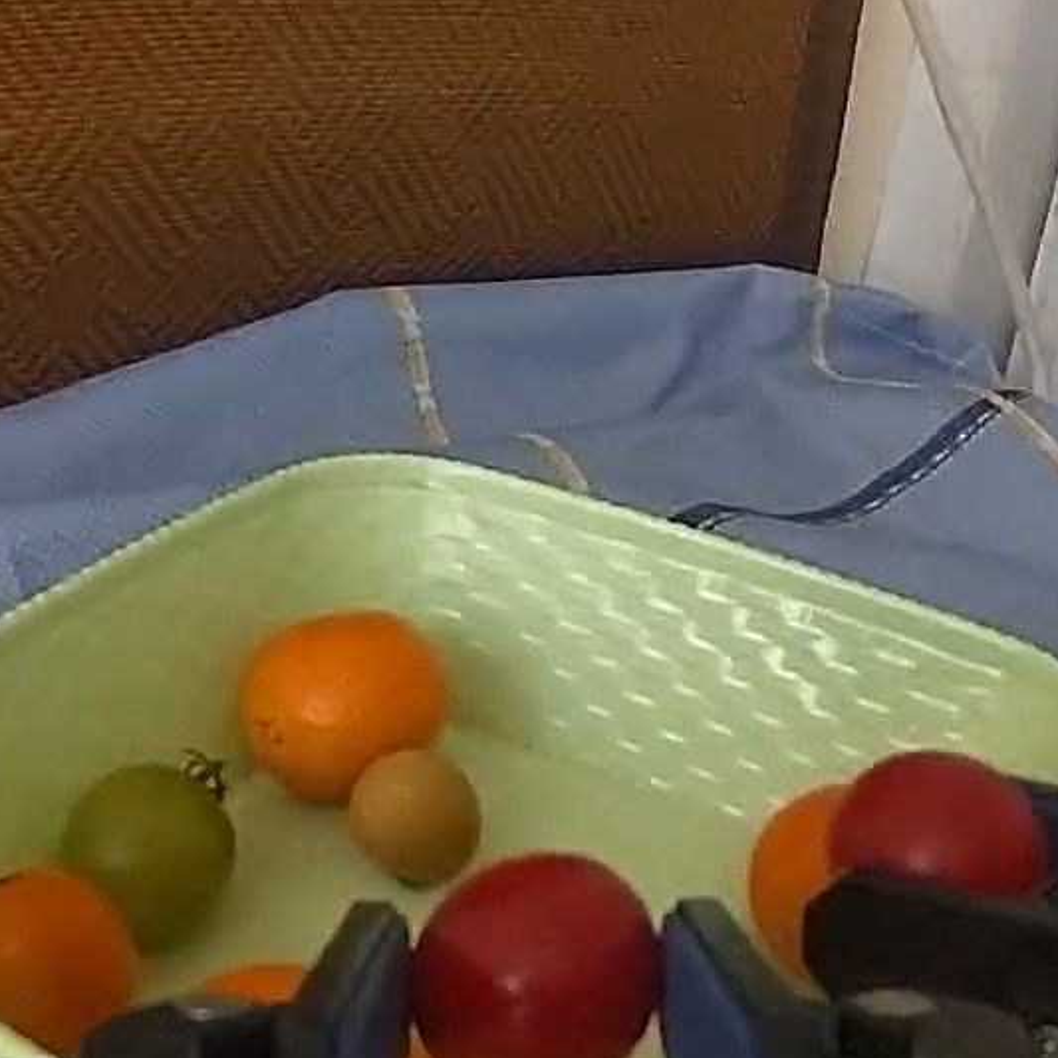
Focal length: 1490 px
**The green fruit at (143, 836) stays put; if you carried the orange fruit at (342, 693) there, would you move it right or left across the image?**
left

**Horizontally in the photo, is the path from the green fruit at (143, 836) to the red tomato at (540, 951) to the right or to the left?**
right

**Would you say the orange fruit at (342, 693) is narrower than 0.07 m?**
Yes.

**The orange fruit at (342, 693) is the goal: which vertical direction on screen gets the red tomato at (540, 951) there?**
up

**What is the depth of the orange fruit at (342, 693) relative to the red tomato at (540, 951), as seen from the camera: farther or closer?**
farther

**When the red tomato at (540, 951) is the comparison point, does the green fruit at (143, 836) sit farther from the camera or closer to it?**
farther

